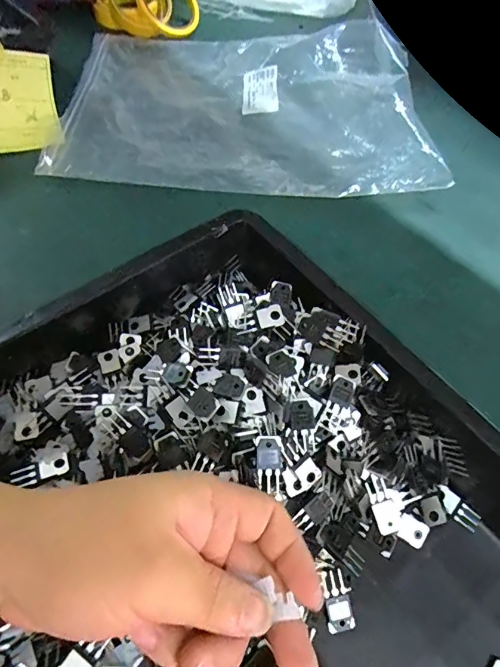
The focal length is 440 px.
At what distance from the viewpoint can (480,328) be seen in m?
0.40

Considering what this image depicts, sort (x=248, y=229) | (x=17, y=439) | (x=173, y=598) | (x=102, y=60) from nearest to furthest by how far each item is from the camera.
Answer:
(x=173, y=598) → (x=17, y=439) → (x=248, y=229) → (x=102, y=60)

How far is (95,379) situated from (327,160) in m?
0.37

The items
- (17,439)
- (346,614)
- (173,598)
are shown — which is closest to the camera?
(173,598)

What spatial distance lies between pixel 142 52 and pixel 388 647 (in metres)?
0.72

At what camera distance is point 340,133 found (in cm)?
53.8

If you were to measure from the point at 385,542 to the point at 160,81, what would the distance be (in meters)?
0.60

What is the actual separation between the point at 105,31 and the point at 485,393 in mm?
696

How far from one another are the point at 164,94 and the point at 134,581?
0.57 m

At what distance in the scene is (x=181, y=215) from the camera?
46.5 cm

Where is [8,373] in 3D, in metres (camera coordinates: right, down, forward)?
(-0.168, 0.028, 0.303)

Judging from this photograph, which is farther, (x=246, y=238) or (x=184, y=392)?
(x=246, y=238)

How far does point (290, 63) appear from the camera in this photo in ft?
1.83

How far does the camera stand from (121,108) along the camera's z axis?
1.769 feet

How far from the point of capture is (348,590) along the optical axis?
0.27 metres

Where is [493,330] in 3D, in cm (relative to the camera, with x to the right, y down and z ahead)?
(22.4, -0.2, 40.0)

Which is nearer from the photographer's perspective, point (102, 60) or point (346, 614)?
point (346, 614)

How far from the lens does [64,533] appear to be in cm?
16.9

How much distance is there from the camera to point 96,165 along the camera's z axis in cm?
47.8

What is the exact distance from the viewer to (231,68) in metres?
0.60

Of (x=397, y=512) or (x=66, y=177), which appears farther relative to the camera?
(x=66, y=177)

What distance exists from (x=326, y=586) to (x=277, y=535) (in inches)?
3.82

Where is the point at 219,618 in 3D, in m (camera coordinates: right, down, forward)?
(-0.013, 0.119, 0.181)
